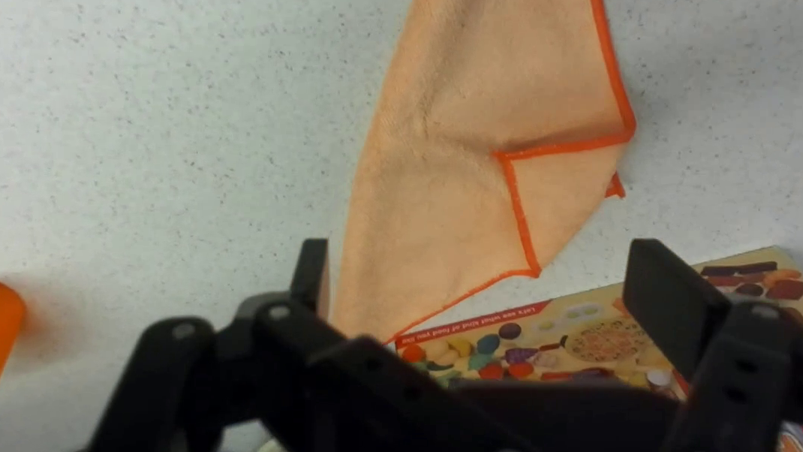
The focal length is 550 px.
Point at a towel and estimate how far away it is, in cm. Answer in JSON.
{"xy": [502, 127], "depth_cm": 33.2}
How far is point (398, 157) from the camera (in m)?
0.34
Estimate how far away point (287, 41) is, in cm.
30.9
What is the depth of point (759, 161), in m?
0.35
